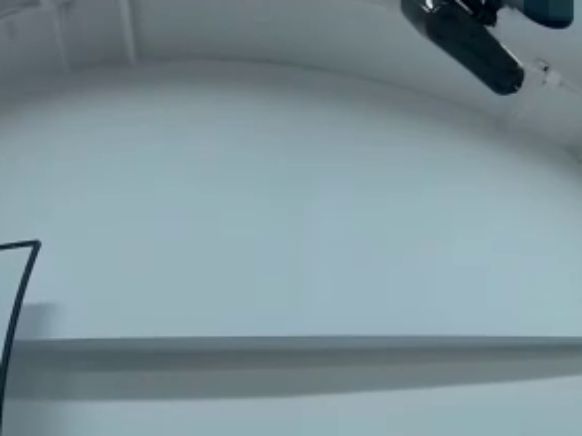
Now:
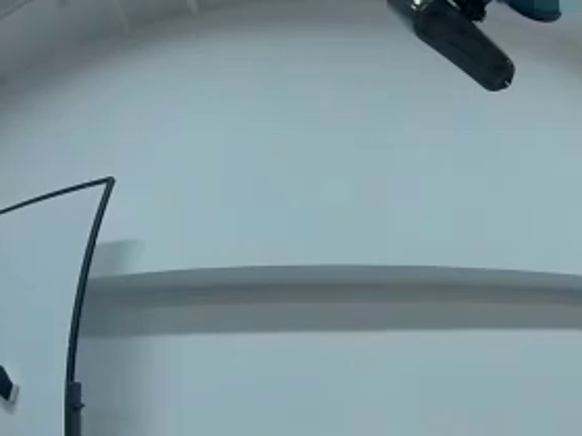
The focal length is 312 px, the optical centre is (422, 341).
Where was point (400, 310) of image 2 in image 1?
[318, 375]
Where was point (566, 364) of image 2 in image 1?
[479, 415]
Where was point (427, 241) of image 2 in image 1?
[341, 311]
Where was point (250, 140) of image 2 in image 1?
[177, 209]
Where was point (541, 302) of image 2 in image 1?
[452, 359]
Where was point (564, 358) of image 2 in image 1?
[477, 410]
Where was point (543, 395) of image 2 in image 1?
out of view
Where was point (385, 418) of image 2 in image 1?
out of view
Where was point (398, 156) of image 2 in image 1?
[315, 229]
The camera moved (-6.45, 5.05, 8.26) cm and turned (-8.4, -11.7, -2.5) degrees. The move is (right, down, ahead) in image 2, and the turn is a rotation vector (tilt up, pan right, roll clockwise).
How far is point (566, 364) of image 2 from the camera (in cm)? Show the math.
Same point in image 1: (479, 415)
Lens distortion: too large to triangulate
Depth by eye ≈ 105.9 cm
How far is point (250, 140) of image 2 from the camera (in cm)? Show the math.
Same point in image 1: (177, 209)
Lens distortion: too large to triangulate
Depth by eye ≈ 87.3 cm
